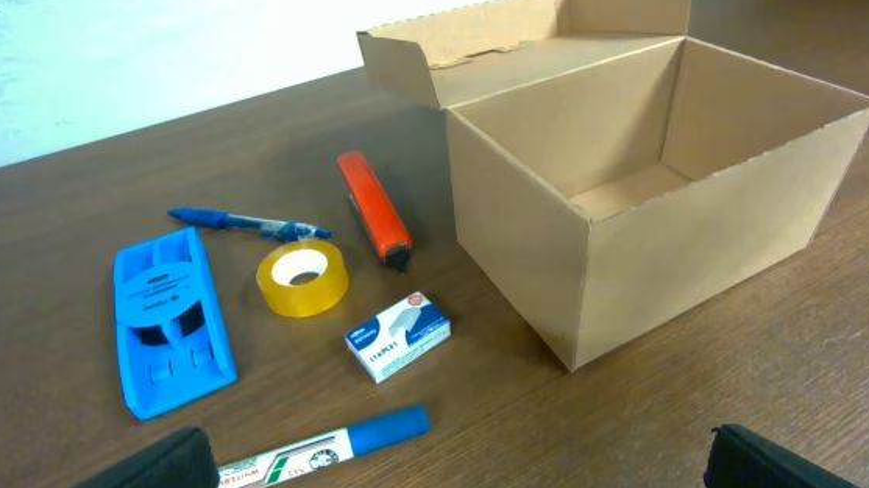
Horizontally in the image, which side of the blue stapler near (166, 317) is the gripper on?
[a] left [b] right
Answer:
b
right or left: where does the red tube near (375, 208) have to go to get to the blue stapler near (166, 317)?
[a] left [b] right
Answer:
a
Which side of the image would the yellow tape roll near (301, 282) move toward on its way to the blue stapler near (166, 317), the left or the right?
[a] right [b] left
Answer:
b
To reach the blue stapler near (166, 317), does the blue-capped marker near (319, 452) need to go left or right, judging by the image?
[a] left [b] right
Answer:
a
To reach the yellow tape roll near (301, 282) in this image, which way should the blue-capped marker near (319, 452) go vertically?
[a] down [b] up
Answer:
b
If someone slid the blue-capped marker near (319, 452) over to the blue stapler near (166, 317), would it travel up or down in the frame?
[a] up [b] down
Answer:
a
